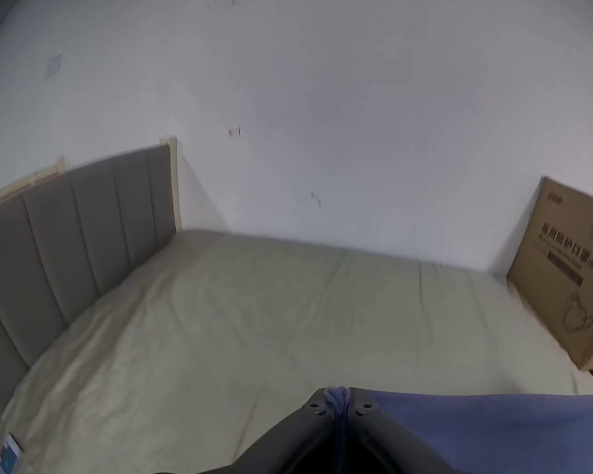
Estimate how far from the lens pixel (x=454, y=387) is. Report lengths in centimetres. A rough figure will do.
~38 centimetres
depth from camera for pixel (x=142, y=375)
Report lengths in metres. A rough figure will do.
~0.39 metres
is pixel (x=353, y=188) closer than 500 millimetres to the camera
no
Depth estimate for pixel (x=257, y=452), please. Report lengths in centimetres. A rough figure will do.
~6 centimetres
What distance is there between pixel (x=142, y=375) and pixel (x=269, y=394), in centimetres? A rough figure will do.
~26 centimetres
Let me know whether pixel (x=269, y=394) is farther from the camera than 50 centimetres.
no
